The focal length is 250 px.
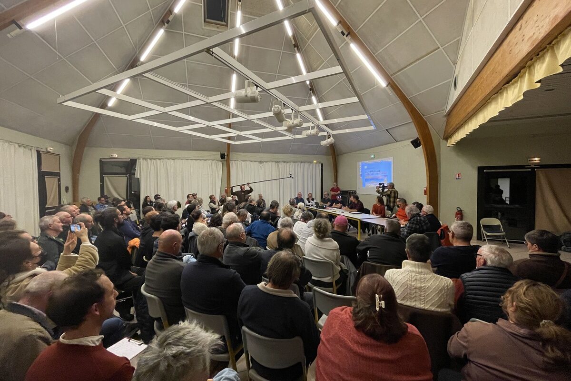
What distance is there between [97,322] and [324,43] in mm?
6981

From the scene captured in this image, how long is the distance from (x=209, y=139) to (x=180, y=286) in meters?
8.23

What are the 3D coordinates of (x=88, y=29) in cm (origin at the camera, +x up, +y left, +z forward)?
(296, 363, 453)

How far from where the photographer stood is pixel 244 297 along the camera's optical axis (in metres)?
1.61

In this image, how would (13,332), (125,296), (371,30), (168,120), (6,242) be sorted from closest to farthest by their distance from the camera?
(13,332) → (6,242) → (125,296) → (371,30) → (168,120)

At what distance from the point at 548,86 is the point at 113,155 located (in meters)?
10.8

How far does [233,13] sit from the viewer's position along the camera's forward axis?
6.39 m

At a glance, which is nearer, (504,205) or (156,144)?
(504,205)

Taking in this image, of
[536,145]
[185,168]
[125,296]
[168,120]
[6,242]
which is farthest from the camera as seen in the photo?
[185,168]

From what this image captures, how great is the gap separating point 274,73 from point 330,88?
1800 mm

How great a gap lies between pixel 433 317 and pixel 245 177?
374 inches

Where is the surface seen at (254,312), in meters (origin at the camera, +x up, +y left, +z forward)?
(-0.76, 0.19, 1.52)

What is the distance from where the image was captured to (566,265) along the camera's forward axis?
1.98 metres

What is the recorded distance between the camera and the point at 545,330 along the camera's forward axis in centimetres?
101

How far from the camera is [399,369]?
40.3 inches

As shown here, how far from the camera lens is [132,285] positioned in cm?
278

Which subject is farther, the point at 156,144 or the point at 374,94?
the point at 156,144

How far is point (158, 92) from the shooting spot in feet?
23.5

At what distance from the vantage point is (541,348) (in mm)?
1032

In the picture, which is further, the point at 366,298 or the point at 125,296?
the point at 125,296

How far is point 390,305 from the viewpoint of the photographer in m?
1.12

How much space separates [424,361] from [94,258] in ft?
7.75

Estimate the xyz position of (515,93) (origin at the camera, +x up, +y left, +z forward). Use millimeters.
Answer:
(993, -2343, 2508)
